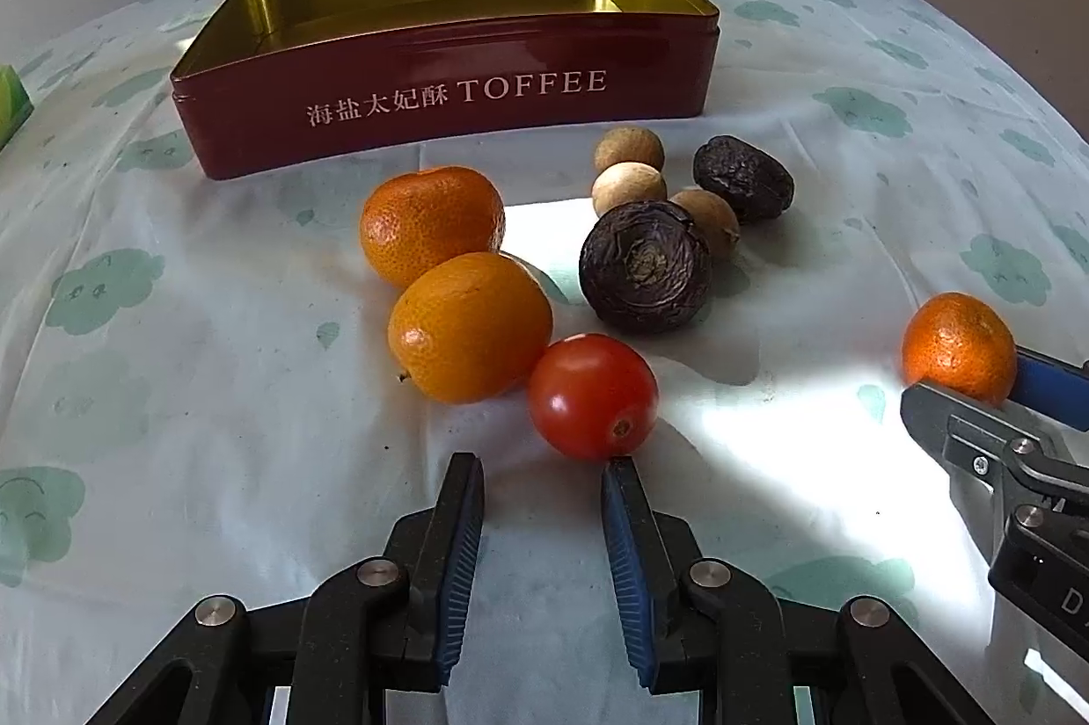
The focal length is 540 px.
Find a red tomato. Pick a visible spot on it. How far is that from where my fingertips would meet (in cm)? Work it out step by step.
Where the fingertips would meet: at (536, 469), depth ≈ 13.1 cm
Red tomato: at (594, 395), depth ≈ 11.4 cm
Ahead = object depth - fingertip depth = 11.4 - 13.1 = -1.7 cm
Right of the fingertips ≈ 1.2 cm
Down from the fingertips ≈ -2.1 cm
Straight-line distance = sqrt(ahead^2 + right^2 + down^2) = sqrt((-1.7)^2 + 1.2^2 + (-2.1)^2) = 3.0 cm
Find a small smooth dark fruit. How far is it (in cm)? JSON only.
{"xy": [745, 177], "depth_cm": 16.5}
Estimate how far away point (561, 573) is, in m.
0.115
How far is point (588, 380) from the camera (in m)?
0.115
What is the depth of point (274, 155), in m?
0.196
